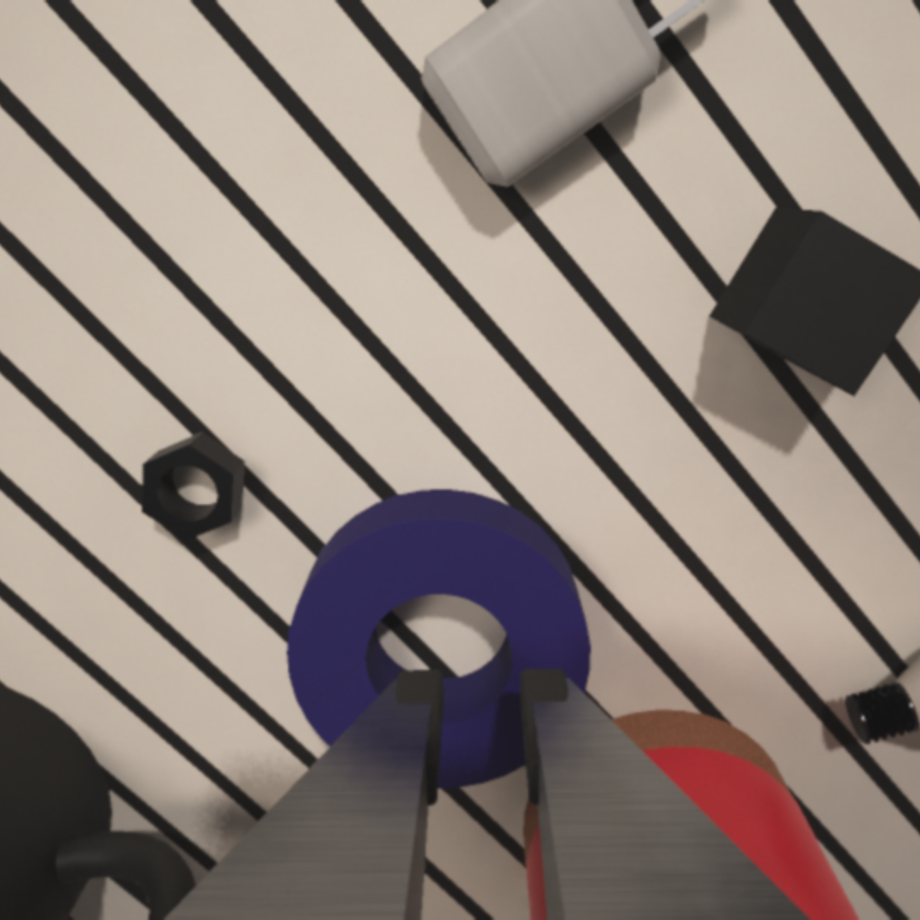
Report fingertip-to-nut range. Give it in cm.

8.0 cm

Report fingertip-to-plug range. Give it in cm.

11.2 cm

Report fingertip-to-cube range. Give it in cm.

9.6 cm

